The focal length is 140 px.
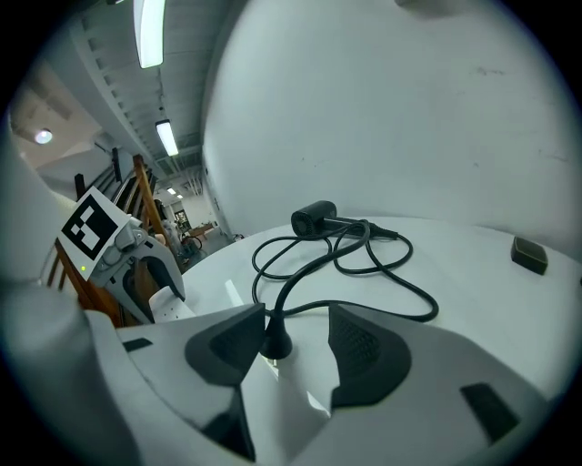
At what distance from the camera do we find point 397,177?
28.2cm

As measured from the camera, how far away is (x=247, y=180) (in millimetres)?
1057

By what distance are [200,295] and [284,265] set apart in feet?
0.555

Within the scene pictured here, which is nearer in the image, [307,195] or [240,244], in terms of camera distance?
[240,244]

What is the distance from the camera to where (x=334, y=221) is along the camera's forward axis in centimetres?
28.9

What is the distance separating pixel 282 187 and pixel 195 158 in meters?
4.032

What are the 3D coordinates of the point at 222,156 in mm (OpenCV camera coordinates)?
(-833, -914, 1389)

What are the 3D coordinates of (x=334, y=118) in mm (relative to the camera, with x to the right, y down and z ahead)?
(124, -348, 336)

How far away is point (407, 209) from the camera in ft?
0.960

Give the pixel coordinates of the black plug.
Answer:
(275, 345)

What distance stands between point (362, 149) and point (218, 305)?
47.9 cm

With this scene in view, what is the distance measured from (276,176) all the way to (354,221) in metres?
0.567

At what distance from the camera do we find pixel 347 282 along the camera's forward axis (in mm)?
171

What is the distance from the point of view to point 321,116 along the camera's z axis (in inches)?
14.27

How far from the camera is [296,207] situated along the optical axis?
0.682 meters

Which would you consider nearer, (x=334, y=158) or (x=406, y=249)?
(x=406, y=249)

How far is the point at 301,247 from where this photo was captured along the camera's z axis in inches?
11.68

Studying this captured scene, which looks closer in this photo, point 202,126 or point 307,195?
point 307,195
